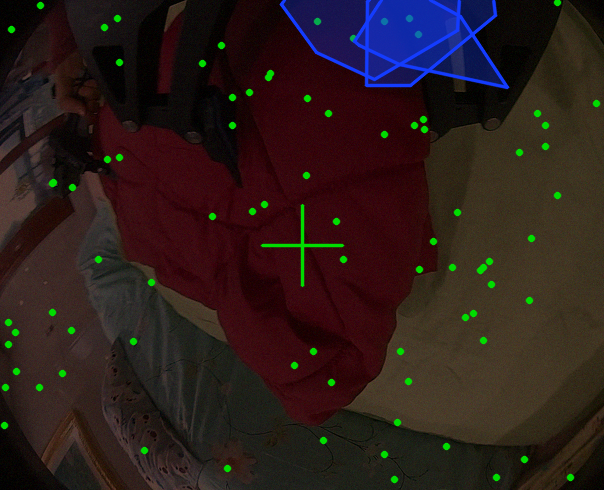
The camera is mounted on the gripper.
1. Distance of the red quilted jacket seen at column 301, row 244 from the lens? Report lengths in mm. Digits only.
104
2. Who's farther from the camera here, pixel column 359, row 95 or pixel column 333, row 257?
pixel column 333, row 257
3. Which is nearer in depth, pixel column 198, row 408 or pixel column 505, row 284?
pixel column 505, row 284
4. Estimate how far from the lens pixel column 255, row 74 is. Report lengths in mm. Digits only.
79
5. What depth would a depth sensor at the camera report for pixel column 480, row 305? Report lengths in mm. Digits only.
163
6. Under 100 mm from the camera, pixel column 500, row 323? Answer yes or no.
No
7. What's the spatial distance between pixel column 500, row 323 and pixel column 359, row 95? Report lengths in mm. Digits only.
222
